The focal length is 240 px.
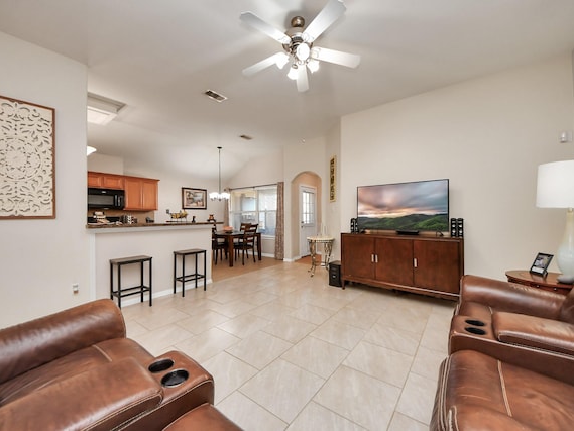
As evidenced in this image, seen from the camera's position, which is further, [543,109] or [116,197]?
[116,197]

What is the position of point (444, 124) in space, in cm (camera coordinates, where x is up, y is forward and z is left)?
(126, 331, -218)

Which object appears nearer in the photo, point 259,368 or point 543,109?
point 259,368

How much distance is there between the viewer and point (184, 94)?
3511 millimetres

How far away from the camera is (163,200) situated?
22.3 feet

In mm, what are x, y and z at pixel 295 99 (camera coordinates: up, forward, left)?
(1756, 3650, -127)

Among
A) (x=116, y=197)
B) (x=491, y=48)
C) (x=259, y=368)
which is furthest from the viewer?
(x=116, y=197)

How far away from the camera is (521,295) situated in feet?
5.27

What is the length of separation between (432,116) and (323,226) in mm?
2942

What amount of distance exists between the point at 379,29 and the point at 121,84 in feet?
10.7

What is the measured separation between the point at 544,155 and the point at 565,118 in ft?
1.38

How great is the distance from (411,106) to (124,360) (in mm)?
4192

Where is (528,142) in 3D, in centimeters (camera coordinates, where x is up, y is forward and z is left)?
(85, 280, -284)

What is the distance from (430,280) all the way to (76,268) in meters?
4.26

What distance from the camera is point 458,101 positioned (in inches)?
126

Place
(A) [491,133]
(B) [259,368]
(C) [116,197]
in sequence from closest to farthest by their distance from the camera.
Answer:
(B) [259,368] → (A) [491,133] → (C) [116,197]

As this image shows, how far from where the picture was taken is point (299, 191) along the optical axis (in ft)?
21.1

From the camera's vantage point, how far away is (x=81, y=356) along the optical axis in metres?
1.24

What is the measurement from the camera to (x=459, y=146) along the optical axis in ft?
10.5

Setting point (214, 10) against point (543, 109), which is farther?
point (543, 109)

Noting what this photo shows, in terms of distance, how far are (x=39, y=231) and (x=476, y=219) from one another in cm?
507

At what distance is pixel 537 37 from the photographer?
2350 millimetres

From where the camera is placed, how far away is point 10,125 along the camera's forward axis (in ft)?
7.74
